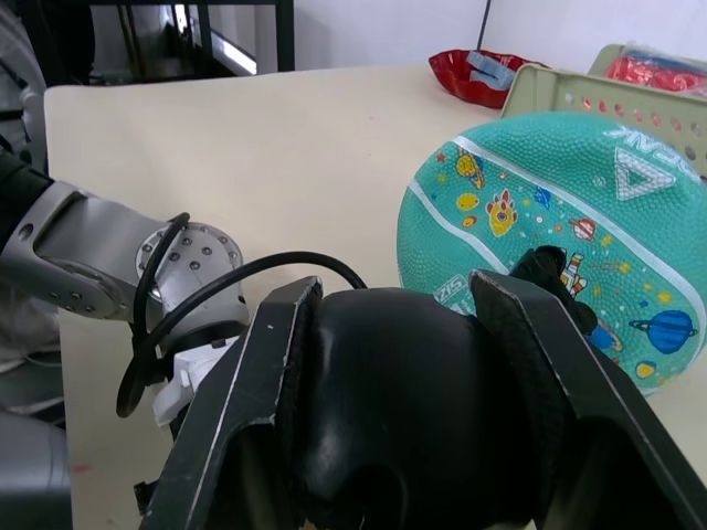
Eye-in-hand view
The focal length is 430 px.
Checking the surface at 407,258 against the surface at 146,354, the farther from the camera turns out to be the surface at 407,258.
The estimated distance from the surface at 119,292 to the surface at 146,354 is 4.9 cm.
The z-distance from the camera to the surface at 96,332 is 28.8 cm.
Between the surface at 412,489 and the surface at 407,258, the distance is 19.7 cm.
